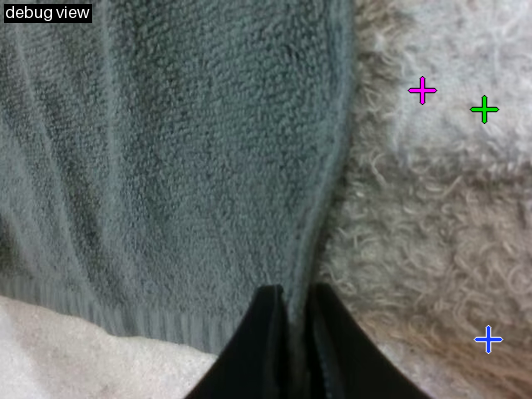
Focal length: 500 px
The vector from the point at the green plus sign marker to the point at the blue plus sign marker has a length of 4.9 centimetres.
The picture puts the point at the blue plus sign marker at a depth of 11.0 centimetres.
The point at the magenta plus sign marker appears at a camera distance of 10.2 centimetres.
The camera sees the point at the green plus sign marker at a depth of 9.5 centimetres.
